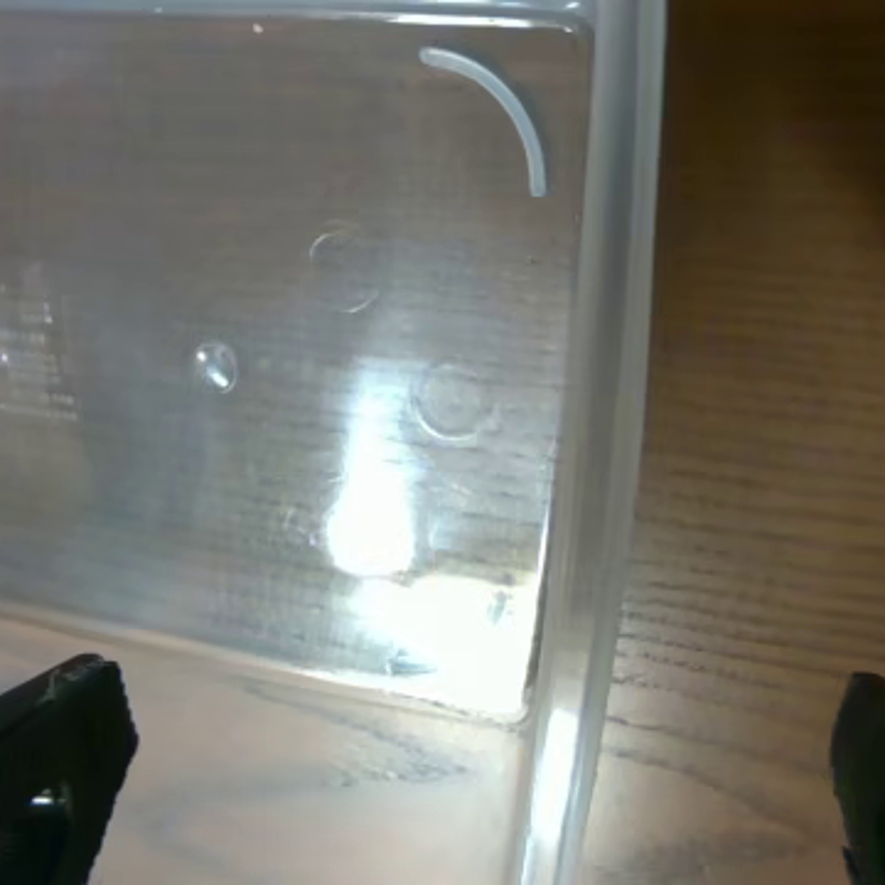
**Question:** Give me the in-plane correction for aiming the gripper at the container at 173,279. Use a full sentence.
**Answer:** Lining up the fingers on the container at 173,279 means moving them 7.3 centimeters to the left and 2.6 centimeters up.

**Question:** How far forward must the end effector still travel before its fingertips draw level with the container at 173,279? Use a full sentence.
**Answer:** For the fingertips to be even with the container at 173,279, the arm must advance 12.0 centimeters.

